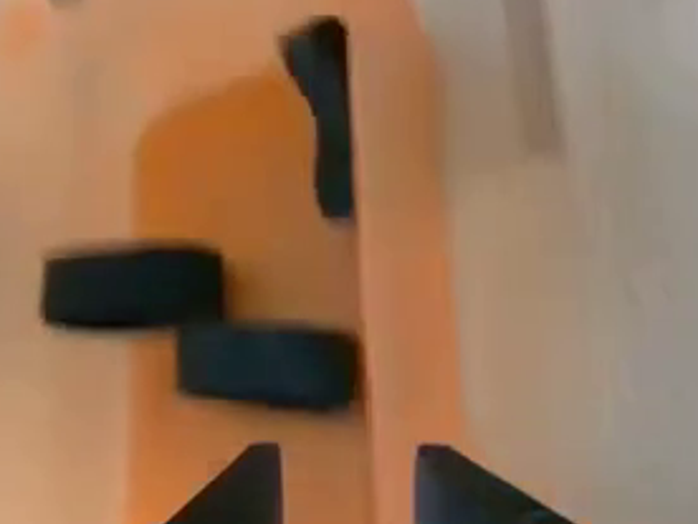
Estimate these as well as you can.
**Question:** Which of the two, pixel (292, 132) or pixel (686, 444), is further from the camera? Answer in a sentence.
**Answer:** Pixel (292, 132) is more distant.

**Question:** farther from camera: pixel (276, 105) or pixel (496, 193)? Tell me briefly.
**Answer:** Probably pixel (276, 105).

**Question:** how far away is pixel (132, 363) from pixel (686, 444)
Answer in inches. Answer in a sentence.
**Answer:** I get 6.3 inches.

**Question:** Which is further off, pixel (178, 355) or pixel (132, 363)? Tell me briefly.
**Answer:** Pixel (132, 363), I'd say.

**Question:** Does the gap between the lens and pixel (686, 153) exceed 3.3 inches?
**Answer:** Yes

